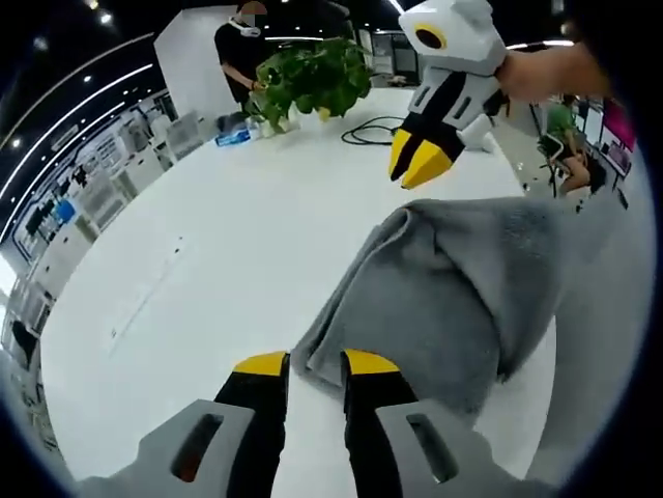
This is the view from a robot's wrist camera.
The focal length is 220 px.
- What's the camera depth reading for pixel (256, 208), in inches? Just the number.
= 14.8
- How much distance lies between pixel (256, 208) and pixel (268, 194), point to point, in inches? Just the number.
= 1.7
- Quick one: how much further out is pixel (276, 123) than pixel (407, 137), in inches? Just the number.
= 14.0
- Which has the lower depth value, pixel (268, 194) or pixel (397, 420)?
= pixel (397, 420)
